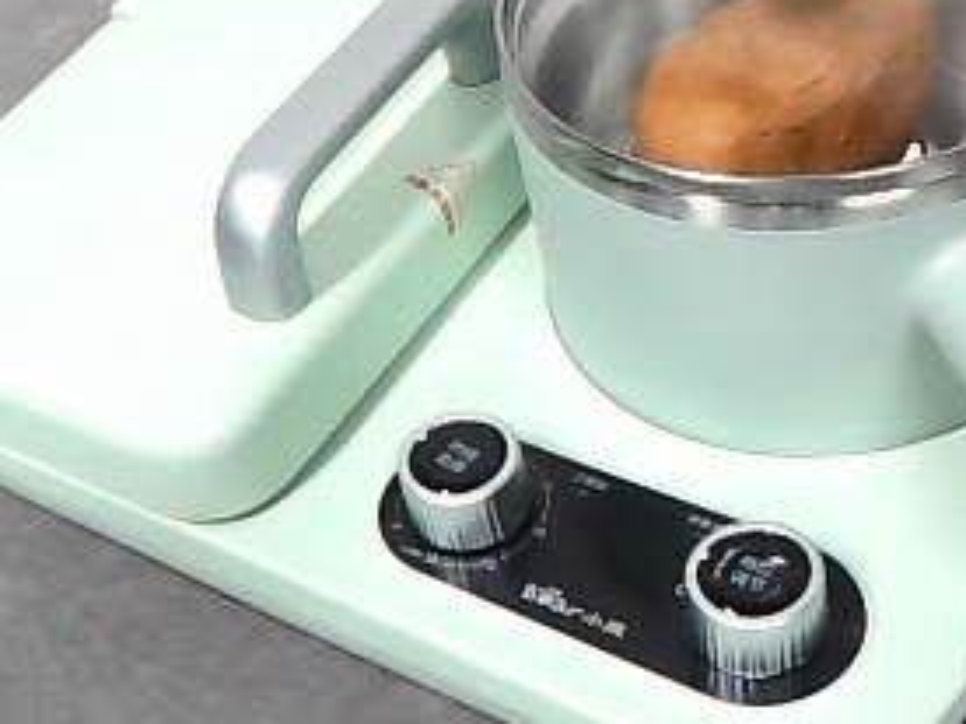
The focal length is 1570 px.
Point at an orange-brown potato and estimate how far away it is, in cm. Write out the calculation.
Position in the image: (799, 75)
Edges: (643, 95), (931, 59)
Apparent size = √((931 − 643)² + (95 − 59)²) = 290 px
Physical size ≈ 7.1 cm
Distance from the camera = focal length × physical size ÷ apparent size = 1570 × 7.1 ÷ 290 = 38.4 cm
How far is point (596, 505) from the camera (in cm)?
41.8
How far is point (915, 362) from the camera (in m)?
0.381
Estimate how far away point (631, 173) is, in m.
0.365
